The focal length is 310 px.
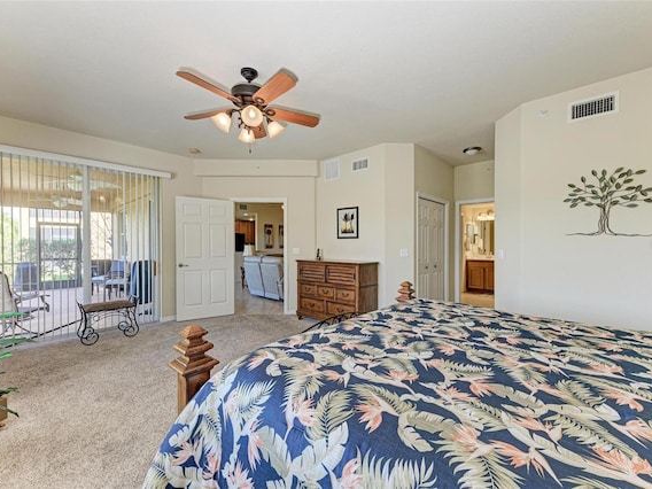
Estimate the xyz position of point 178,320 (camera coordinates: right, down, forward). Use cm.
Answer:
(-228, 118, 477)

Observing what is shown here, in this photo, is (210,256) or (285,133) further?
(210,256)

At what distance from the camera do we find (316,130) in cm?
394

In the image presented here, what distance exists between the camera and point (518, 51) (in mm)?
2321

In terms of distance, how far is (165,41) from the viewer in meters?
2.18

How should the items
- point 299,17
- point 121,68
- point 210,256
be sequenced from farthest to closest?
1. point 210,256
2. point 121,68
3. point 299,17

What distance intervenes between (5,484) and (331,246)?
4254 mm

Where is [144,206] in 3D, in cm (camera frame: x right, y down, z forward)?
(-283, -60, 478)

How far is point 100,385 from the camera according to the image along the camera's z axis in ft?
8.57

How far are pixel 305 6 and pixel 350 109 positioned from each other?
152 cm

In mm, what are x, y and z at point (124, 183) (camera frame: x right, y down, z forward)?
(-2962, -903, 4524)

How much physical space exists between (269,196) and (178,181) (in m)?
1.47

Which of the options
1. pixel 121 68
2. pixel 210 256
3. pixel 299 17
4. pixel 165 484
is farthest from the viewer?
pixel 210 256

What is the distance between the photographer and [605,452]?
703mm

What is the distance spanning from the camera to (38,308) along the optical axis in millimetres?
3625

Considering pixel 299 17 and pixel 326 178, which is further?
pixel 326 178

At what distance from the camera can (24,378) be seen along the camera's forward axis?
273cm

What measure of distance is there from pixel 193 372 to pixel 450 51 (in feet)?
8.78

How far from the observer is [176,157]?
4974 mm

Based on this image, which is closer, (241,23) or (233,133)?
(241,23)

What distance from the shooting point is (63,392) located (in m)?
2.48

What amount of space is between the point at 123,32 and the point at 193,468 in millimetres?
2610

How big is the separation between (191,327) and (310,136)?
338cm
